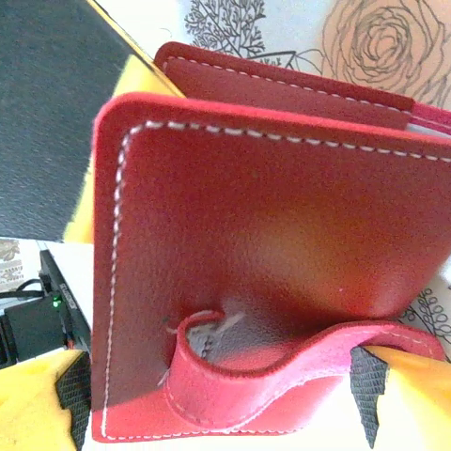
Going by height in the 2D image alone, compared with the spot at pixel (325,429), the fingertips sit higher.
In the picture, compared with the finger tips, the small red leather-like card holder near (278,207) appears higher.
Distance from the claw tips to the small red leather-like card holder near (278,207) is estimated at 52 millimetres.
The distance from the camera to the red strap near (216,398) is 77 millimetres.
